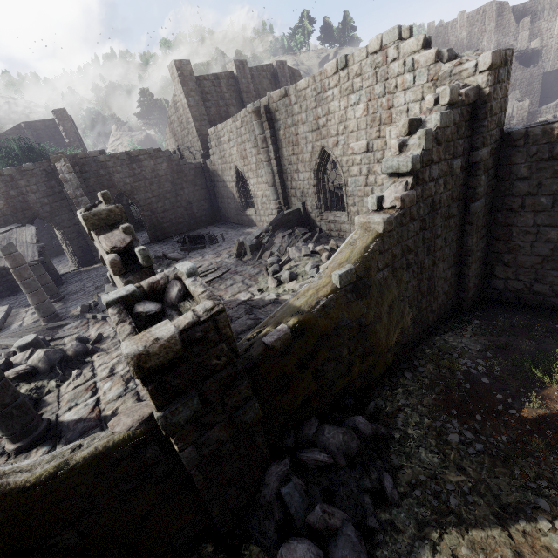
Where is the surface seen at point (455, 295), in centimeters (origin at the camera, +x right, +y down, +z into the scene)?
(613, 56, 969)

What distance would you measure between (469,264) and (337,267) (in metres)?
5.63

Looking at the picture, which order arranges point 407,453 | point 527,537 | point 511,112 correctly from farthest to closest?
point 511,112
point 407,453
point 527,537

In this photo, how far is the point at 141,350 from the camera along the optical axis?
11.1 feet

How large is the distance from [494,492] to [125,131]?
93686 millimetres

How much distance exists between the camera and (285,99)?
13031mm

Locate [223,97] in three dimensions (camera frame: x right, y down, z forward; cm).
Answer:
(-453, -1487, 2283)

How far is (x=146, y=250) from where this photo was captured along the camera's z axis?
518cm

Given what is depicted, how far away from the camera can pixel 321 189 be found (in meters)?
13.8

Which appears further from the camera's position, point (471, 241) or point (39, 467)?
point (471, 241)

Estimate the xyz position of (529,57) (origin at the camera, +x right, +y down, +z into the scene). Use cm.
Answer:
(4270, -3780, 4753)

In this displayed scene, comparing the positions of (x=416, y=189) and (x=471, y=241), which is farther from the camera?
(x=471, y=241)

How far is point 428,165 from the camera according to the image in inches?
274

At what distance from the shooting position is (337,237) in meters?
13.7

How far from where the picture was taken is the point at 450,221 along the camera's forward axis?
27.1 feet

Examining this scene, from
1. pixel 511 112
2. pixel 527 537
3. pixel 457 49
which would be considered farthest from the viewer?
pixel 457 49

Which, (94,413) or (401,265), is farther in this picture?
(401,265)

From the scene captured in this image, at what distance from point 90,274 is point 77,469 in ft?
55.6

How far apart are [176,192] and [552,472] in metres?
23.9

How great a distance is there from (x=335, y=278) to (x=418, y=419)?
3.94 metres

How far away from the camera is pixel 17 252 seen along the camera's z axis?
1023 cm

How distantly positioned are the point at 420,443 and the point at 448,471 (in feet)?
2.20

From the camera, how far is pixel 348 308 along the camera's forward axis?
20.7 feet
